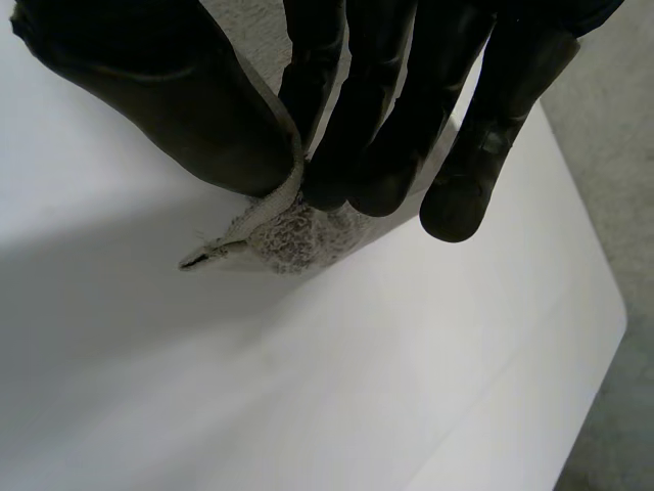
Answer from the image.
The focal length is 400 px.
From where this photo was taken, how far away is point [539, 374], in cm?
41.5 cm
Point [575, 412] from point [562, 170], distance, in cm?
37.7 cm
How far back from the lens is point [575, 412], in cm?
45.5 cm
